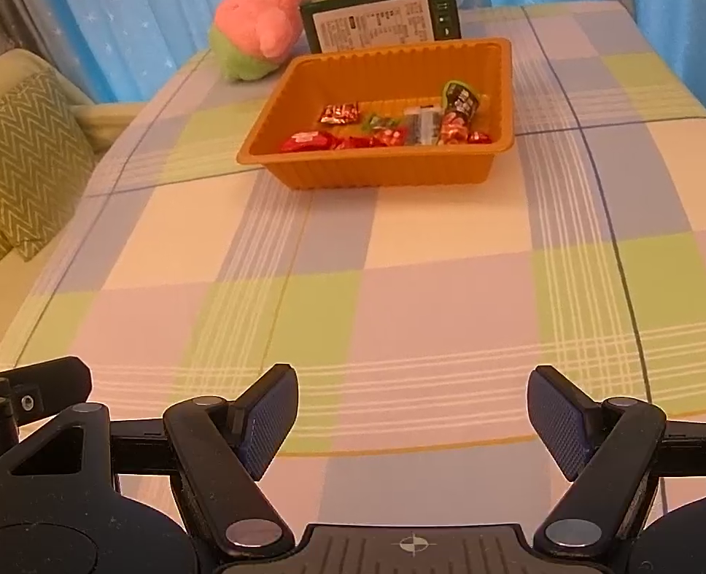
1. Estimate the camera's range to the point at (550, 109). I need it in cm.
Maybe 57.4 centimeters.
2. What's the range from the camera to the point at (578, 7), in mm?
It's about 755 millimeters away.
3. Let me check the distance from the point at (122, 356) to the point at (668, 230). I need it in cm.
Close to 50.6 centimeters.
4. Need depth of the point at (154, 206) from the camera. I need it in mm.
Approximately 629 millimeters.
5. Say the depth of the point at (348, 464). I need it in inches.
Approximately 14.2 inches.
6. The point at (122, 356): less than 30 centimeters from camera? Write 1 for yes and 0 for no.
0
